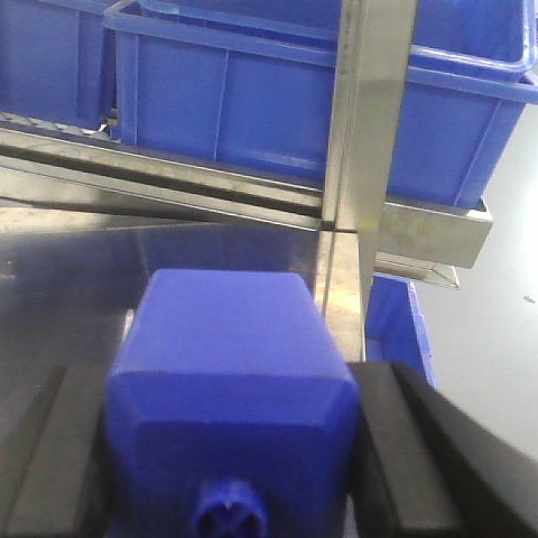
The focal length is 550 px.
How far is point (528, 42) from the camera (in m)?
0.60
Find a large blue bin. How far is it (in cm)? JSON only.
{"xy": [35, 58], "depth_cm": 68.8}
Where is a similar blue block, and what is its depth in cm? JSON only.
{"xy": [232, 392], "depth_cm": 8.3}
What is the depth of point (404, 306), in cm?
116.0
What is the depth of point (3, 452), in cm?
8.6
